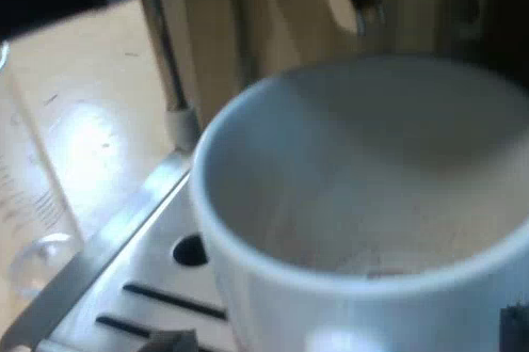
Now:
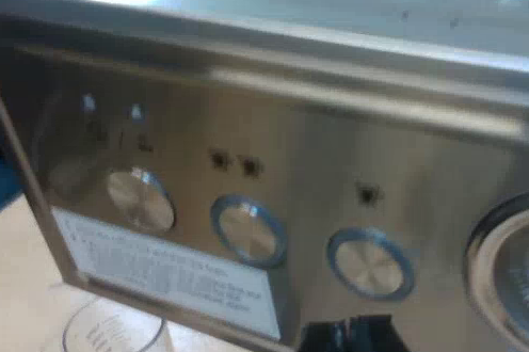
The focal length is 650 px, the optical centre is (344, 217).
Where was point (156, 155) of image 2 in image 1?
out of view
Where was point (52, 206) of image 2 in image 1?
out of view
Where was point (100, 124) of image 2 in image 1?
out of view
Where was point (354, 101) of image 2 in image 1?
out of view
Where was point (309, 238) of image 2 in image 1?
out of view
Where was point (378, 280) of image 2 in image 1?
out of view
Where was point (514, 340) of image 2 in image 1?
out of view
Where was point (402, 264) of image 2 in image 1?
out of view
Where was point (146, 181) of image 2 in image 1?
out of view
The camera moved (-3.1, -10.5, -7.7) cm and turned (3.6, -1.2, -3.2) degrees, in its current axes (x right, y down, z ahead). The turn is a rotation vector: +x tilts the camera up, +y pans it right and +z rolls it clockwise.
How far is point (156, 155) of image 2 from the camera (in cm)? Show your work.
Same point in image 1: out of view, so can't triangulate
Depth by eye ≈ 14.8 cm
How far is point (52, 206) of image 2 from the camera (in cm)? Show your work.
Same point in image 1: out of view, so can't triangulate
Depth by eye ≈ 18.0 cm
